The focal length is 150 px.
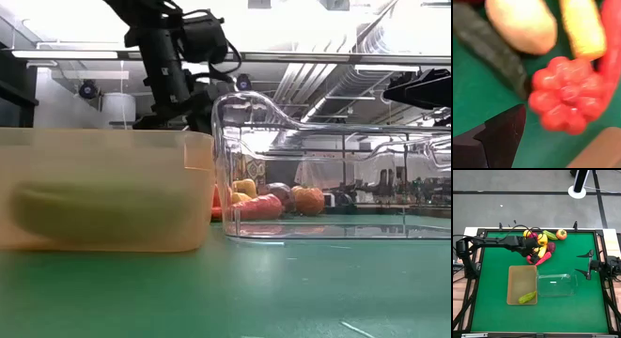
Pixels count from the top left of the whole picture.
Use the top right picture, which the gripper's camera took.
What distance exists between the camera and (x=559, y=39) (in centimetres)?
19.2

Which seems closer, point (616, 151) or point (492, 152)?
point (492, 152)

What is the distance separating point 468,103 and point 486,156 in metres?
0.151

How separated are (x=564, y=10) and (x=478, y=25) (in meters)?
0.093

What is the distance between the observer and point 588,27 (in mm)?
156

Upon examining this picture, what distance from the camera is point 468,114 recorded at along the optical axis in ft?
0.660

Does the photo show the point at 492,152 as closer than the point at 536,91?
Yes

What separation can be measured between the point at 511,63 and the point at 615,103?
0.142 m

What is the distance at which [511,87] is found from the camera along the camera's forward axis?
17.8 cm

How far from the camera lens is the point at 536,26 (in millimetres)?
147

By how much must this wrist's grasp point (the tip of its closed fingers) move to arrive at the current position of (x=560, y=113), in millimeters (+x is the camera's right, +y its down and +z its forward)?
(-6, 7, 32)

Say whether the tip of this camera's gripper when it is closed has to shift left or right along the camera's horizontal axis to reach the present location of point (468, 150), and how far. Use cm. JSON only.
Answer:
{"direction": "left", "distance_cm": 5.1}

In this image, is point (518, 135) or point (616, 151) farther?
point (616, 151)

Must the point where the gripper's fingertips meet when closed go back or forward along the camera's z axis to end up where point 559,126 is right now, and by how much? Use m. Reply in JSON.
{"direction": "forward", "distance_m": 0.034}

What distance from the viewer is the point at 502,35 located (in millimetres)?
159

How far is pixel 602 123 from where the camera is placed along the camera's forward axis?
191mm

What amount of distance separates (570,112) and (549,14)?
0.100m

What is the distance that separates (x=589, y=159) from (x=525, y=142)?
0.082 metres

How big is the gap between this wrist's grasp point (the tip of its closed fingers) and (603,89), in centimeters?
4.9

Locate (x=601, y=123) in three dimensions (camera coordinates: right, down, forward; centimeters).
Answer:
(8.7, 5.4, 19.1)

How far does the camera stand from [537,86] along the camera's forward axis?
0.482ft

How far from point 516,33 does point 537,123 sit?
11.1cm

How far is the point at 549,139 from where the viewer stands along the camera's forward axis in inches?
7.70

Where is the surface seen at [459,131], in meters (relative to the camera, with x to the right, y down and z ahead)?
(-0.094, 0.059, 0.202)

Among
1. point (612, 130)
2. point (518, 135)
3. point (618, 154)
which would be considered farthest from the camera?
point (612, 130)

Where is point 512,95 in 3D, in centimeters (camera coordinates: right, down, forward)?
(-2.9, 1.4, 19.7)

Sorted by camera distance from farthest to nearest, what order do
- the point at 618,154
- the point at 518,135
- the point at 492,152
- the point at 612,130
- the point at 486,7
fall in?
the point at 612,130, the point at 486,7, the point at 618,154, the point at 518,135, the point at 492,152
